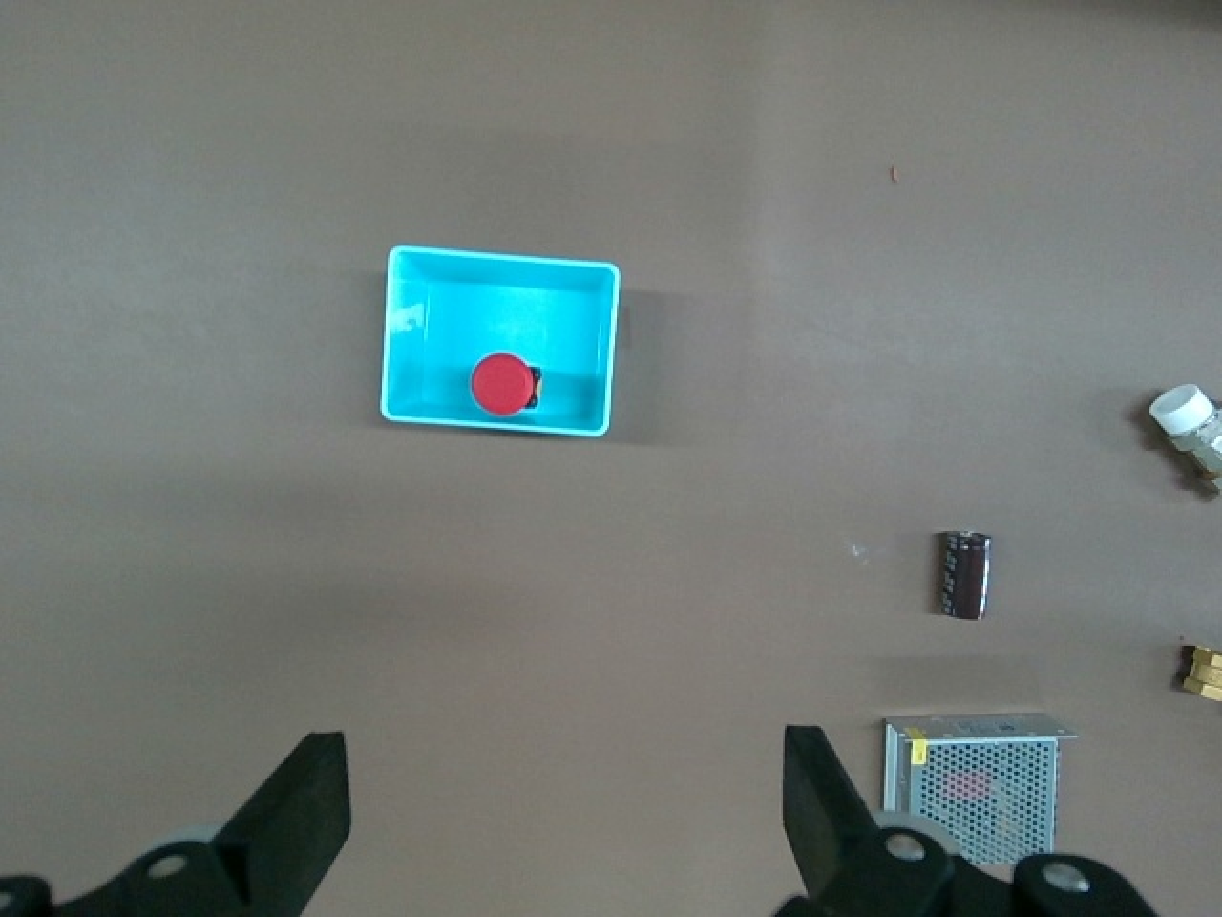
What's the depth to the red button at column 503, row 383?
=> Around 45.7 cm.
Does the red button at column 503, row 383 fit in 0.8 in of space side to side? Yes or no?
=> no
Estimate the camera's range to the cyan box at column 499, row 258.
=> Its depth is about 46.3 cm.
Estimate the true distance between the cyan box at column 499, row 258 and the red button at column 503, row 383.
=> 7.9 cm or so.
